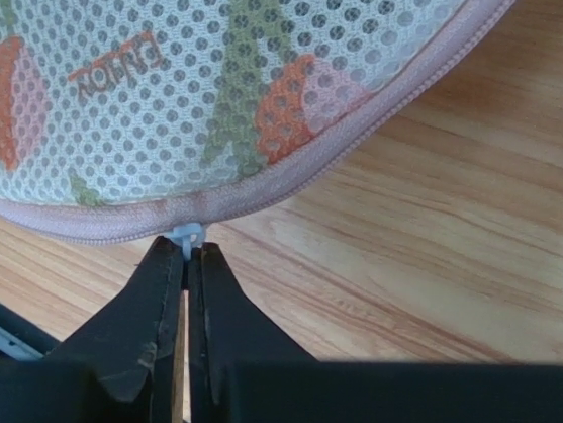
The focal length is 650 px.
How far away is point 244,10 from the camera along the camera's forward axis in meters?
0.109

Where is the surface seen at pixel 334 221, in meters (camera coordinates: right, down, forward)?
(0.013, 0.002, 0.175)

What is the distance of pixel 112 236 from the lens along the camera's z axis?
0.429ft

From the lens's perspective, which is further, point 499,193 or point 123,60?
point 499,193

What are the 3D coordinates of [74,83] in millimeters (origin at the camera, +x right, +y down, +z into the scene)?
(-41, -25, 123)

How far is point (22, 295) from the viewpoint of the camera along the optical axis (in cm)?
22.9

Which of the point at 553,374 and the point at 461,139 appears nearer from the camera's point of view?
the point at 553,374

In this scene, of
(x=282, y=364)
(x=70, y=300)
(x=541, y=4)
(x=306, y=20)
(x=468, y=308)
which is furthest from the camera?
(x=70, y=300)

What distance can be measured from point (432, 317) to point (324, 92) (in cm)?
8.2

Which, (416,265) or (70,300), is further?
(70,300)

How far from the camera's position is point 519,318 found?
162 millimetres

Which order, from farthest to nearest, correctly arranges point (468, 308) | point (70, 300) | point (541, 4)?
point (70, 300) > point (468, 308) > point (541, 4)

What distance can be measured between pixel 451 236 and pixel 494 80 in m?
0.038

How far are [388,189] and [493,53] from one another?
0.130ft

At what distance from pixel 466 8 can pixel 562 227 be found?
72 mm

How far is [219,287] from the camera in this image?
111 mm

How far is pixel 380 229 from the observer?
17.0 centimetres

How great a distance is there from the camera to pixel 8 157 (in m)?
0.134

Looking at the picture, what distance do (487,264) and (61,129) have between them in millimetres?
103

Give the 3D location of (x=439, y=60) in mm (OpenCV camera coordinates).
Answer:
(24, -24, 105)

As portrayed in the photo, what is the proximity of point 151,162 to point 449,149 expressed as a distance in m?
0.074

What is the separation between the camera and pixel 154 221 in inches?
4.98

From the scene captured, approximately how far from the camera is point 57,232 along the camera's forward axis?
135 mm
